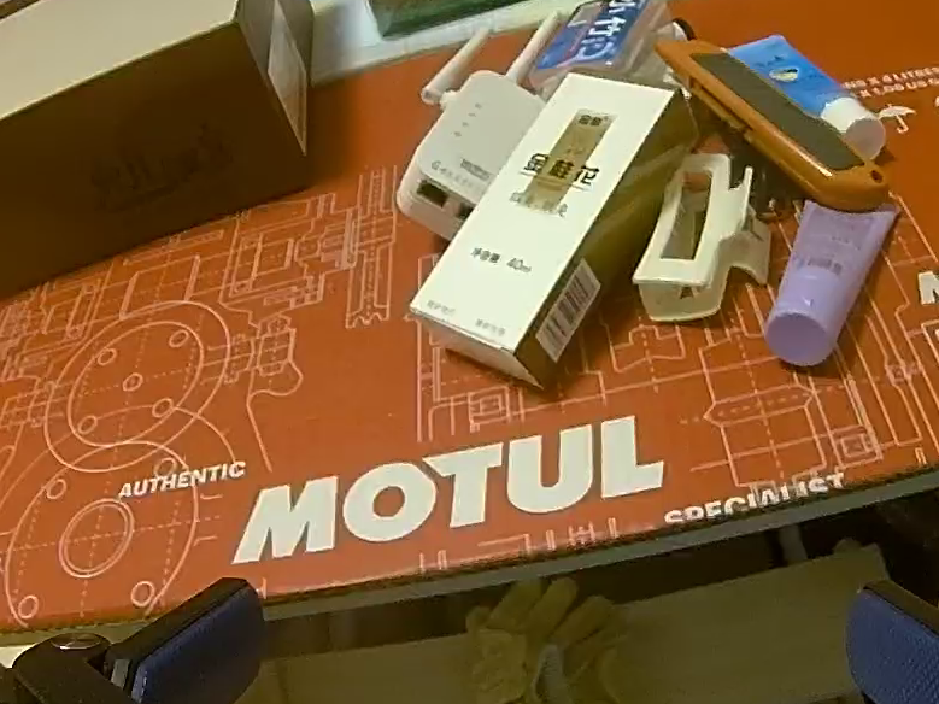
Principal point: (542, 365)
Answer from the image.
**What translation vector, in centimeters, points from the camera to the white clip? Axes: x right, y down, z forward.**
(6.5, -6.0, 38.4)

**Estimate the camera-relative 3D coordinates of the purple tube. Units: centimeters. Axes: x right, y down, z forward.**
(11.7, -5.1, 36.5)

